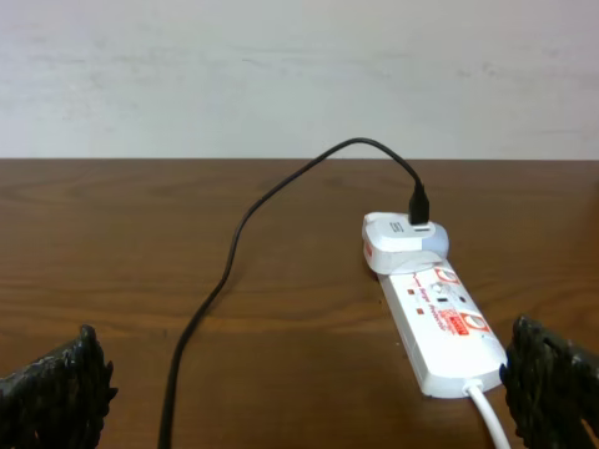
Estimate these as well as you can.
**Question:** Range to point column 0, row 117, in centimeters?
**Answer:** 56.0 centimeters

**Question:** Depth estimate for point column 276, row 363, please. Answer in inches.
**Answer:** 11.6 inches

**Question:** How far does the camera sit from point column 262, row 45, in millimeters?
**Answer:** 539 millimeters

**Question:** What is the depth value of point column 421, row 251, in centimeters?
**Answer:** 33.5 centimeters

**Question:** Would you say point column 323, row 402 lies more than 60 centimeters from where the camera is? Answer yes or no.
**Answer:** No

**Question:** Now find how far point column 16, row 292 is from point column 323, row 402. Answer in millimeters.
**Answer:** 285 millimeters

